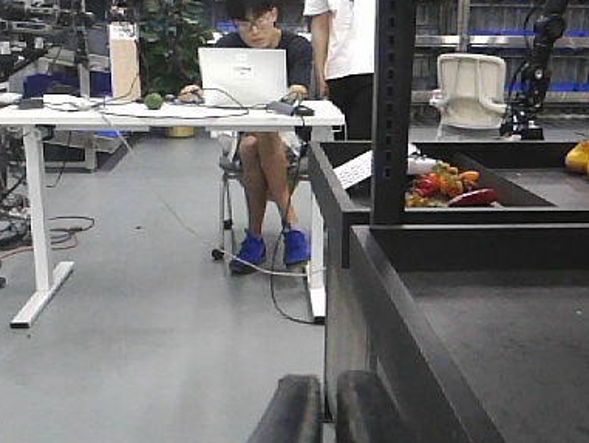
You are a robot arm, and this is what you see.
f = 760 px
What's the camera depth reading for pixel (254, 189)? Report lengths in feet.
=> 10.8
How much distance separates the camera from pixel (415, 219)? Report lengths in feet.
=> 4.1
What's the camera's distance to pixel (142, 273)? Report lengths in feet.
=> 11.0
